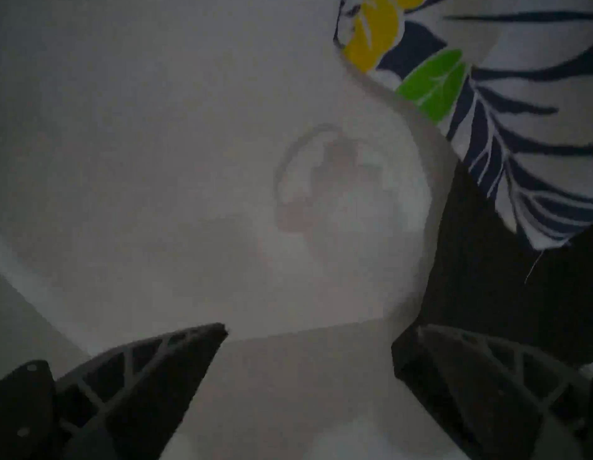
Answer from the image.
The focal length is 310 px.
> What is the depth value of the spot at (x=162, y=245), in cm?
42 centimeters
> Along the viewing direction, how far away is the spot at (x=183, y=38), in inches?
10 inches
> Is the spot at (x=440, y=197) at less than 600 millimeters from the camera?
yes
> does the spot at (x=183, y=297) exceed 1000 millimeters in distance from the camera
no
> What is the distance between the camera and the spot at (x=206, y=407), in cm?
48 centimeters
